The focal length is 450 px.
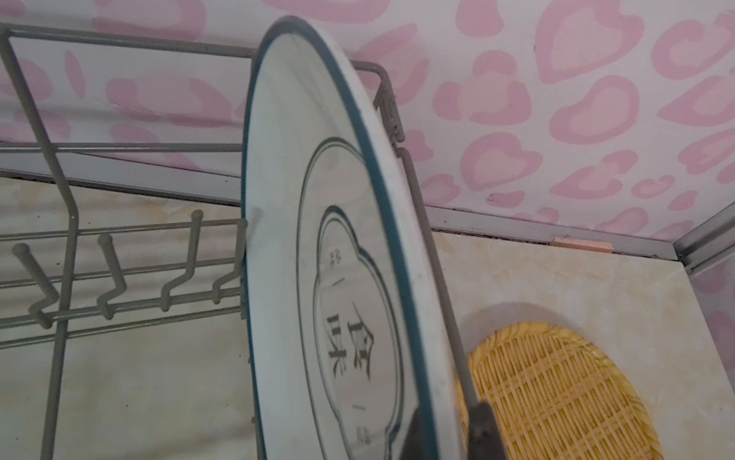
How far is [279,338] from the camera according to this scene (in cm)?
21.4

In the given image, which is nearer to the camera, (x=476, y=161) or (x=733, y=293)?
(x=476, y=161)

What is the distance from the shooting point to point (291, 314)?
0.201m

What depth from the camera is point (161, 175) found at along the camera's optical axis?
35.7cm

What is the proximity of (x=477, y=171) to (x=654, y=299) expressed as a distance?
8.81 inches

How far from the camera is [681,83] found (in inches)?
11.55

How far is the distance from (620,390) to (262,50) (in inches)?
13.67

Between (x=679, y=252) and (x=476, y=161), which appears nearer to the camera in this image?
(x=476, y=161)

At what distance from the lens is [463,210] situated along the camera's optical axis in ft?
1.423

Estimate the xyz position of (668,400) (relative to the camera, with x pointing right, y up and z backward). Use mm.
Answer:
(264, -140, -369)

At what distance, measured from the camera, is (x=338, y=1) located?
0.258m

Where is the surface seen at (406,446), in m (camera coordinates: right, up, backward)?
(0.007, -0.034, -0.080)

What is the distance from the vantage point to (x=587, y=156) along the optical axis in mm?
364

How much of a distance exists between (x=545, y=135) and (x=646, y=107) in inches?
3.17

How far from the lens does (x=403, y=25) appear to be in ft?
0.879

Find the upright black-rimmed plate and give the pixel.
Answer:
(295, 260)

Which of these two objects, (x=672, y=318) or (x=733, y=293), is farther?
(x=733, y=293)

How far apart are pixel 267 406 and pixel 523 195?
29.3cm
